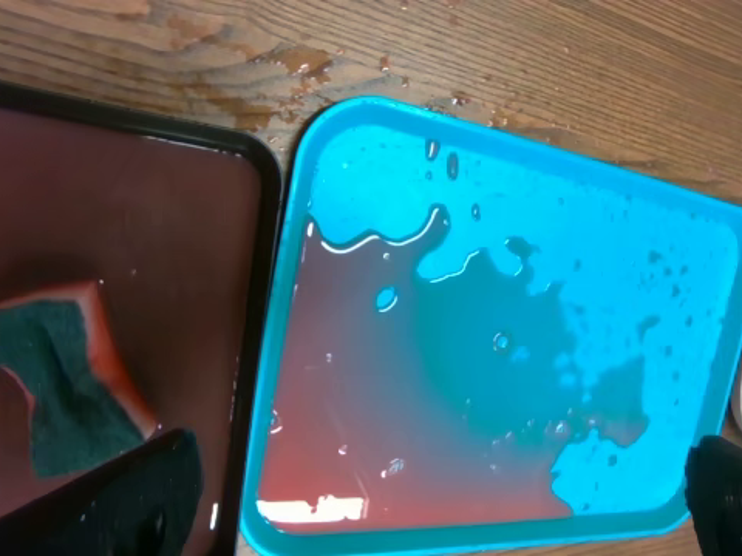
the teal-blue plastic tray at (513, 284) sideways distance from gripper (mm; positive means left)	-50
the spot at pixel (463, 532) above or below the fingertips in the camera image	below
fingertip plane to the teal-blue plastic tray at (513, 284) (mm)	259
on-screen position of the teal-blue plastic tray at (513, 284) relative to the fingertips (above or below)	above
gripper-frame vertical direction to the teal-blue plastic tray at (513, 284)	down
